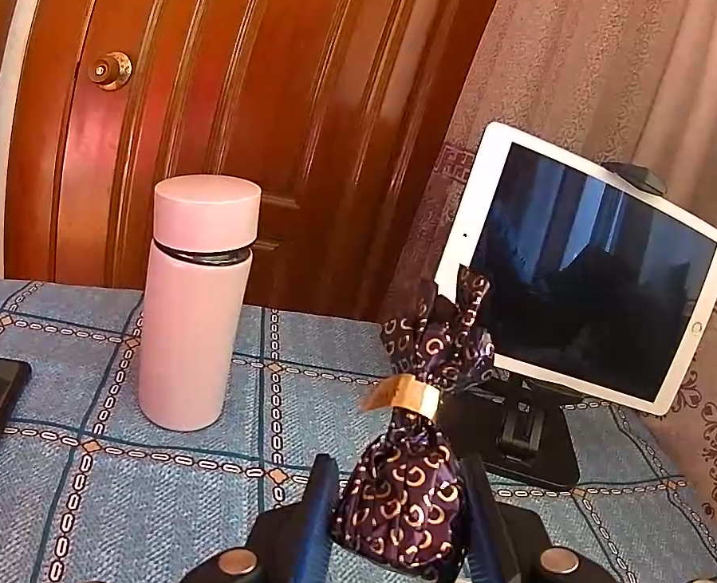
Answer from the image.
[request] What's nearer the camera in this picture, pixel (309, 123) or the tablet at (592, 277)?
[reply] tablet at (592, 277)
[request] If you measured from the camera, how much farther would pixel (76, 78) be than the desk at (82, 501)? I need it in centimetres. Leave out the unit.
[reply] 49.7
[request] Compute the depth of the dark purple candy pouch in camera coordinates. I need it in centimetres. Leave out the unit.
[reply] 9.6
[request] Where in the image do you see a pink flask, and how far from the camera (in centimetres)?
[reply] (195, 302), 27.4 cm
